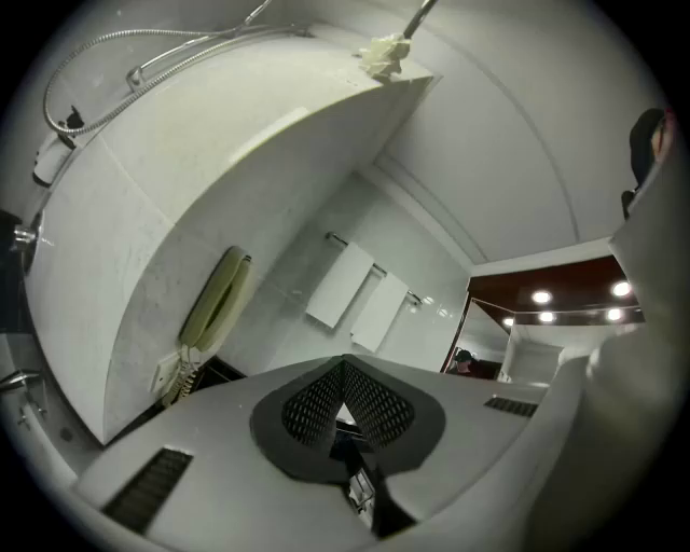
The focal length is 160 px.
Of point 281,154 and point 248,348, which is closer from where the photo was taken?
point 281,154

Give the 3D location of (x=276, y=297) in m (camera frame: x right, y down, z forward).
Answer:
(-0.280, 0.102, 0.670)

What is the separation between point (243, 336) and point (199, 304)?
0.458 metres

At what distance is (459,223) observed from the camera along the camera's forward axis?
0.811 meters

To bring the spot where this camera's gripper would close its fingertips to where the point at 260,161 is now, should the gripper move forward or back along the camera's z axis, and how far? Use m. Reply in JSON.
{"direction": "forward", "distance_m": 0.075}

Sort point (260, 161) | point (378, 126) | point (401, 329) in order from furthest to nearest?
point (401, 329), point (378, 126), point (260, 161)

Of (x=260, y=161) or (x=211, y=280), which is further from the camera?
(x=211, y=280)

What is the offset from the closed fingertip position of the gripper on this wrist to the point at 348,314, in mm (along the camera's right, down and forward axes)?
(25, 140, 641)

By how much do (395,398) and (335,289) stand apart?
597 mm

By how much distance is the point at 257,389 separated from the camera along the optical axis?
0.063 meters

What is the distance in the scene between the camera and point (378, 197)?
0.885 meters

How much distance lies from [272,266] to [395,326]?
0.673 meters

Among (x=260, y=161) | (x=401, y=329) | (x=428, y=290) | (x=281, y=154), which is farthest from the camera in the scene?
(x=428, y=290)

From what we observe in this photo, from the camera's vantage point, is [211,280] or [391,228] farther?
[391,228]

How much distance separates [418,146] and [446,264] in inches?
29.38

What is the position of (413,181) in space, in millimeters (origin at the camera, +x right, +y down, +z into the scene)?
(387, -496, 770)

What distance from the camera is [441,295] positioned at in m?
0.937

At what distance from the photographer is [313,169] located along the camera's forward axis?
0.366m

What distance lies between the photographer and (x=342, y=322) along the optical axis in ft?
2.416

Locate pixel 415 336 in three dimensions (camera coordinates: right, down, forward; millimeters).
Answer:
(420, 362, 844)

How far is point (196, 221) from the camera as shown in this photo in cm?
15.0

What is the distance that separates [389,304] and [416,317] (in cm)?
27.0

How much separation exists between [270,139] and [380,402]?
11.22 inches

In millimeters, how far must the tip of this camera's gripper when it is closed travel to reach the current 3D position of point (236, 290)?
250

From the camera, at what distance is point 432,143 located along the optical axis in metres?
0.544

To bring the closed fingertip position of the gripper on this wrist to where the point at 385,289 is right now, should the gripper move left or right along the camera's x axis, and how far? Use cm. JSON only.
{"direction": "right", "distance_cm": 19.3}

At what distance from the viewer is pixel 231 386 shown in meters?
0.062
